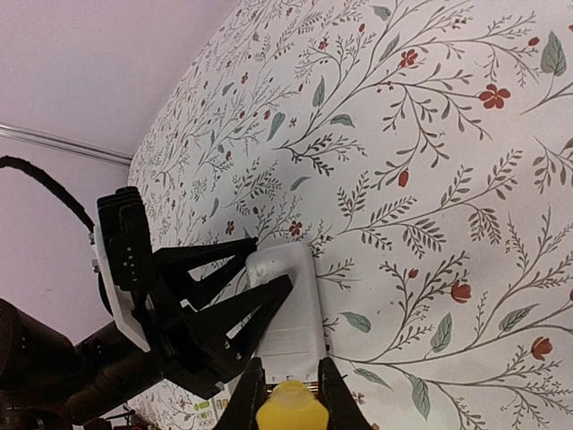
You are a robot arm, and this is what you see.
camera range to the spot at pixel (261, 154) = 31.1 cm
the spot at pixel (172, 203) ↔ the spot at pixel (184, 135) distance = 12.2 cm
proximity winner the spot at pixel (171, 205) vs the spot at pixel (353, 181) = the spot at pixel (353, 181)
